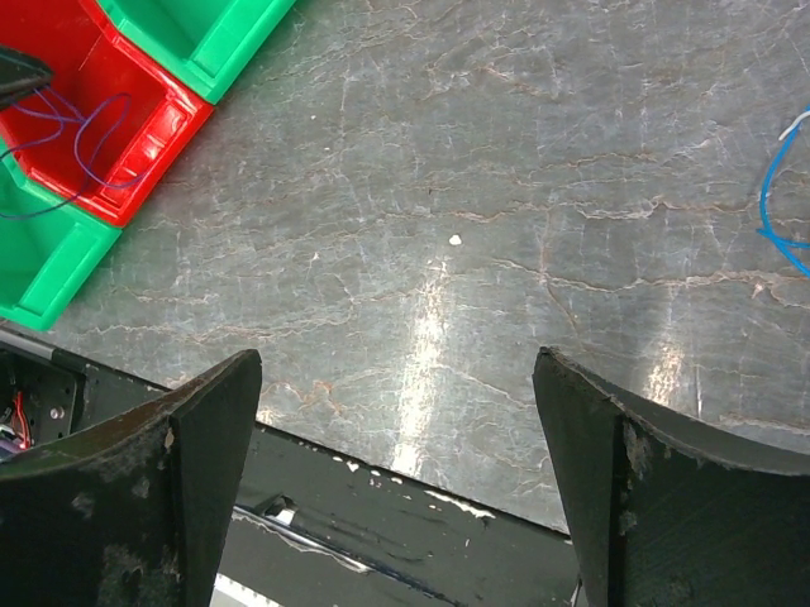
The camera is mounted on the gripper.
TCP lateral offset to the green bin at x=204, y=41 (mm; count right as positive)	-123
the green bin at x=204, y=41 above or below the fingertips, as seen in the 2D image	above
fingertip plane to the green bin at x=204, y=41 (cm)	25.4
